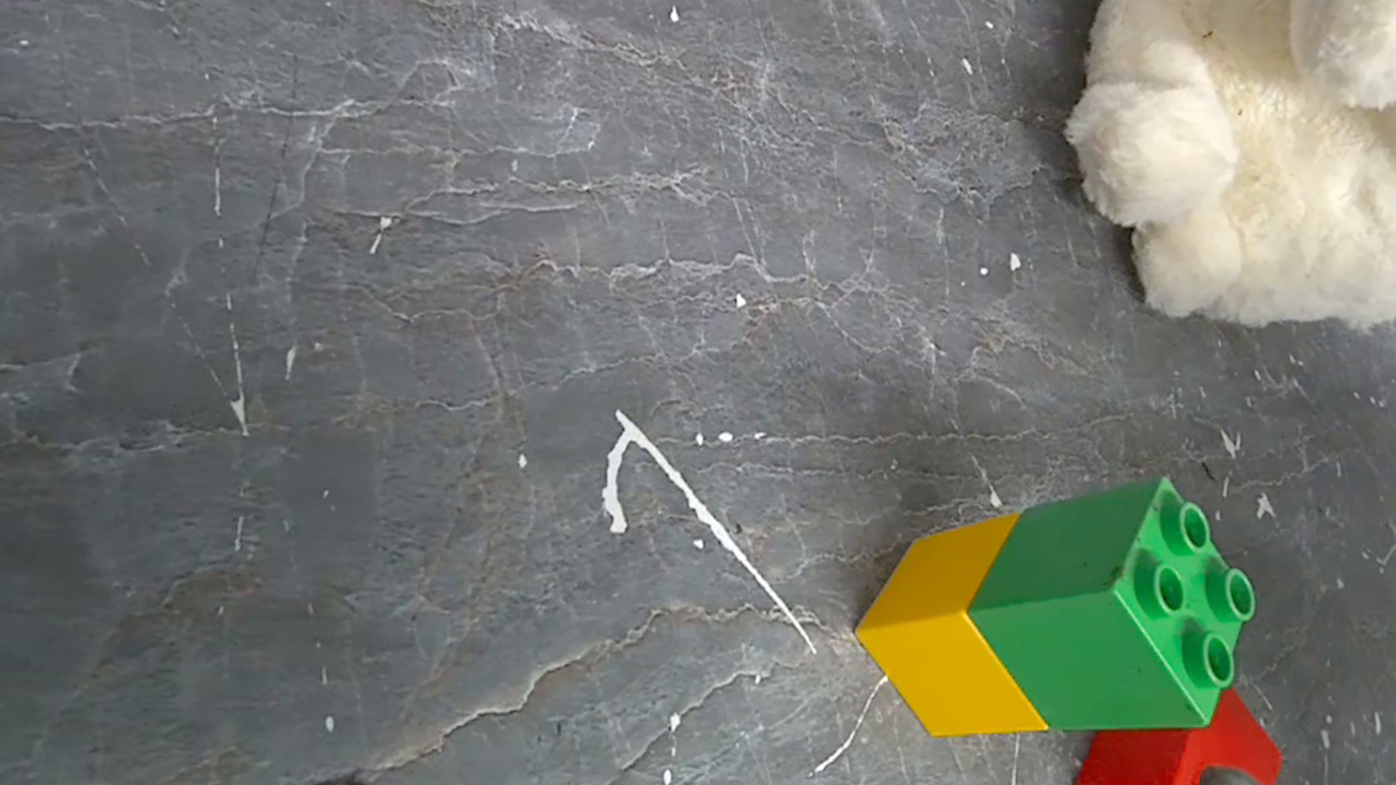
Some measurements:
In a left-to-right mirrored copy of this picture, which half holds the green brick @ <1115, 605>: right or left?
left

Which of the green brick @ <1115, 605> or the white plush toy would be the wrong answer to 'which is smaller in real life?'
the white plush toy

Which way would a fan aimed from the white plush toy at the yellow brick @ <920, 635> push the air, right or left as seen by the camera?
left

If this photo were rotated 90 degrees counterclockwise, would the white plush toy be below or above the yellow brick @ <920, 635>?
above

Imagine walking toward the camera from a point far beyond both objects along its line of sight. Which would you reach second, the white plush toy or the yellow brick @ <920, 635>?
the yellow brick

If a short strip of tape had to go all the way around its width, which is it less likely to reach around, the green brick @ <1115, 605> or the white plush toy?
the white plush toy

